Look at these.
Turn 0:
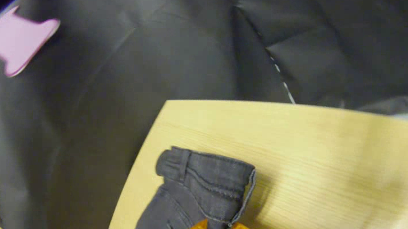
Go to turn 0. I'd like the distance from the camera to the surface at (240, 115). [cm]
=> The surface at (240, 115) sits about 23.1 cm away.
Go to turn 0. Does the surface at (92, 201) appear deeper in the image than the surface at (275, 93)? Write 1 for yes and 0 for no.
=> 0
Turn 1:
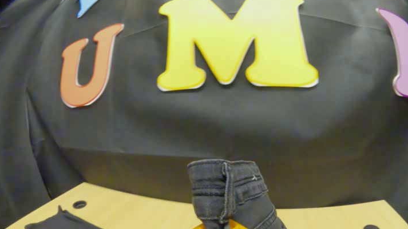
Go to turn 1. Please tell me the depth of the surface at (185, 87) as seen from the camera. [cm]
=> About 48.4 cm from the camera.
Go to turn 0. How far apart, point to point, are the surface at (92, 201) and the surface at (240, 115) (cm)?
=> Approximately 43.2 cm.
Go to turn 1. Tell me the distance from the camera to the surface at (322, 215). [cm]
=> Estimated at 36.2 cm.
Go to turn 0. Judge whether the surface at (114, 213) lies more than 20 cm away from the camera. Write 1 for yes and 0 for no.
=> 1
